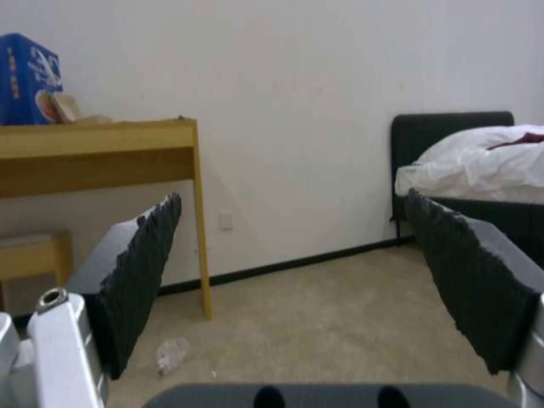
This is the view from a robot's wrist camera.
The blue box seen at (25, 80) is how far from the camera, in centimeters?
123.9 cm
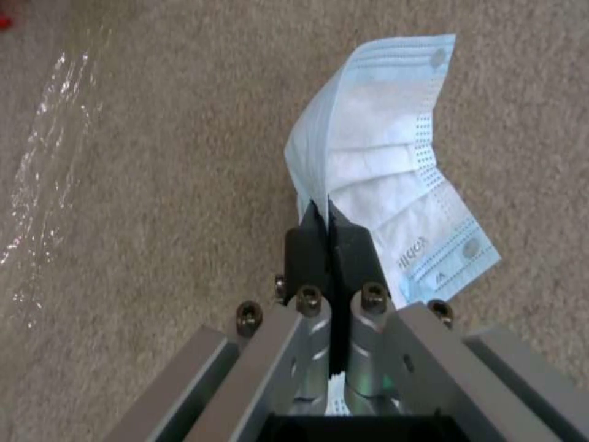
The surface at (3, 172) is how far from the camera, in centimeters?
16.9 cm
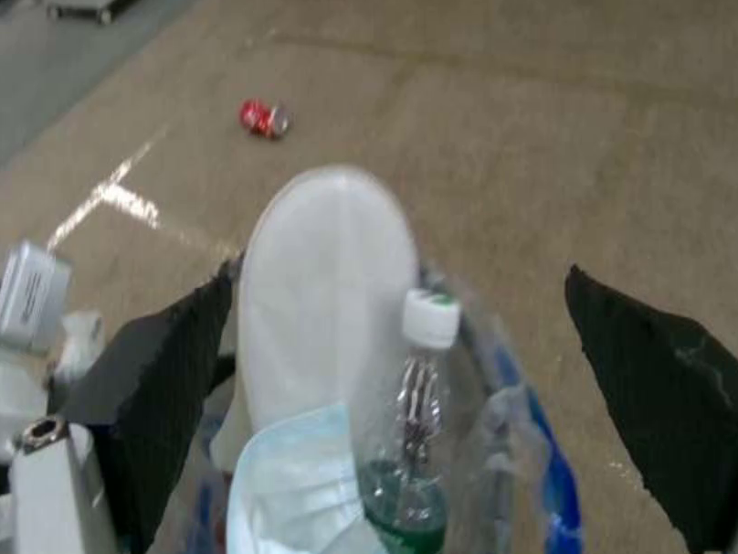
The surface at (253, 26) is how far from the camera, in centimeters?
155.0 cm
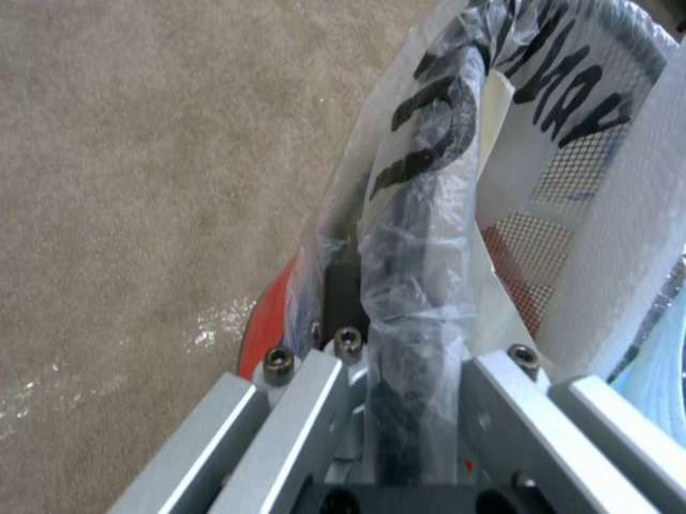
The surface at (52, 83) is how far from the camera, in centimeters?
47.5 cm
